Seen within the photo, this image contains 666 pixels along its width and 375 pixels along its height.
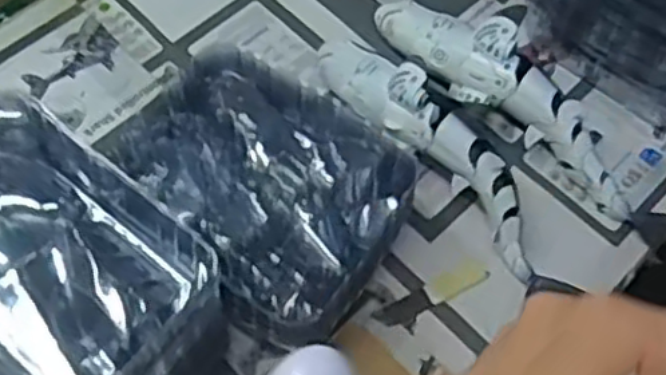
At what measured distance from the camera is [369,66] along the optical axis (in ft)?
2.327

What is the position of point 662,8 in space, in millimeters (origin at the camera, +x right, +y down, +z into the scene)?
(256, -139, 635)

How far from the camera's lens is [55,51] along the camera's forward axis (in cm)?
77.5

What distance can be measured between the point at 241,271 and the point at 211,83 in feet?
0.524

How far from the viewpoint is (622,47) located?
69.2 cm

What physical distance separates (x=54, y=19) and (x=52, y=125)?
30.6cm

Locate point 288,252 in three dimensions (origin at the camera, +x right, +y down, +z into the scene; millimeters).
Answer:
(-33, 46, 606)

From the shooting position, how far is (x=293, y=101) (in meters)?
0.676

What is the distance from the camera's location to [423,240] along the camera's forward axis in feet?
2.315

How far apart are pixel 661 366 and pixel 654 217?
1.648 feet

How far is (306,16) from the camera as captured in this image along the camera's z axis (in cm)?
80.6

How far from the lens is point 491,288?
683 millimetres

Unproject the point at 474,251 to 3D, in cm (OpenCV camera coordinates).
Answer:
(11.8, 5.2, 69.9)

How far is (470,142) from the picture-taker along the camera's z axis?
2.172 feet

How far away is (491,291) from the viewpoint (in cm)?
68.2

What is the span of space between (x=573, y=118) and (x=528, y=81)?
49 millimetres

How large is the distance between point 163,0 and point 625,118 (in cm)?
46.2

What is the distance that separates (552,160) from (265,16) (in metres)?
0.304
